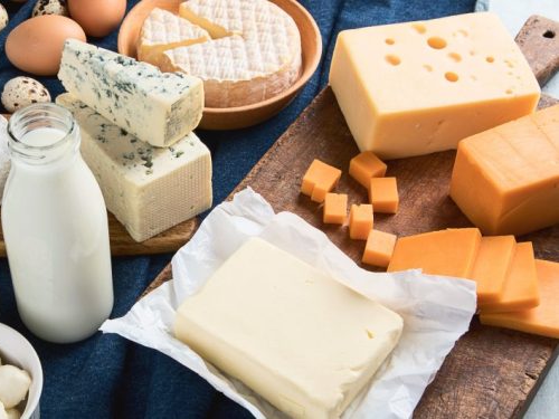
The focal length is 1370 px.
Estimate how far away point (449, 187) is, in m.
0.943
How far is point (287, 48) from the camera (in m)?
1.009
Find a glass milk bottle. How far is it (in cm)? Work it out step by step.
Position in the image: (55, 227)
Endpoints: (39, 104), (70, 341)
Size in pixels = √((70 - 39)² + (341 - 104)²) = 239 px
Real size ≈ 14.2 cm
Distance from the camera = focal length · real size / size in pixels = 1370 · 14.2 / 239 = 81.4 cm
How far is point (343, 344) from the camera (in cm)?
81.1
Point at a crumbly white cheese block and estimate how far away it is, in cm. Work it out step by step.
Position in the image: (143, 173)
Endpoints: (56, 102), (199, 212)
Size in pixels = √((199 - 56)² + (212 - 102)²) = 180 px
Real size ≈ 12.0 cm
Distance from the camera = focal length · real size / size in pixels = 1370 · 12.0 / 180 = 91.3 cm
